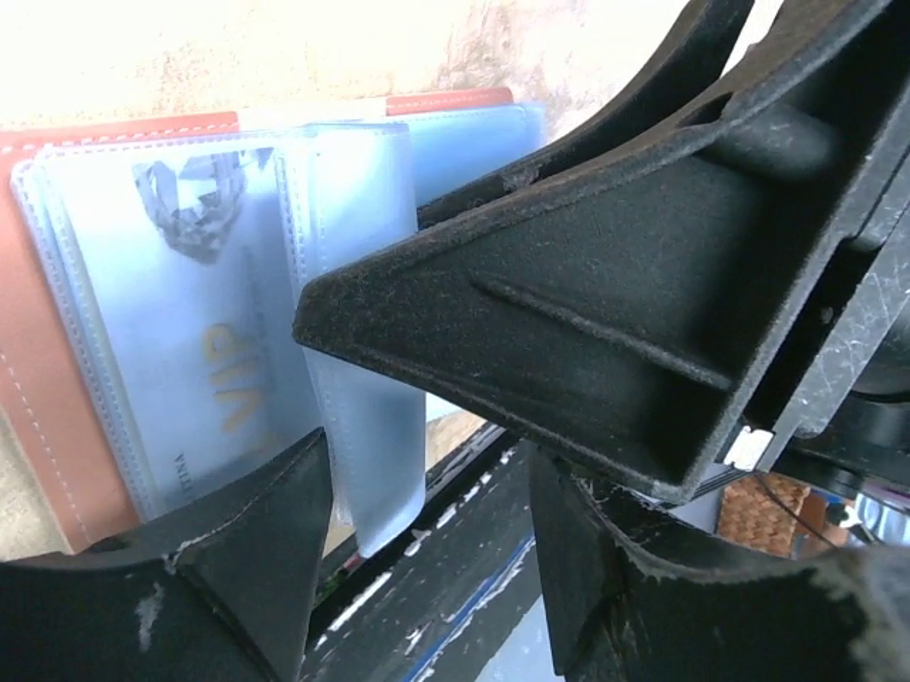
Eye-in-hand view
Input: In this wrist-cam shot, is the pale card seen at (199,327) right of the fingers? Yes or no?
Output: no
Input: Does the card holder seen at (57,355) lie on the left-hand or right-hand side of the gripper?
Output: left
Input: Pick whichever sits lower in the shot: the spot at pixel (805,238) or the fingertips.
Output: the fingertips
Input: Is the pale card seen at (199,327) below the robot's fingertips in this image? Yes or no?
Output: no
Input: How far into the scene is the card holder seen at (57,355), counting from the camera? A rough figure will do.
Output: 11 centimeters
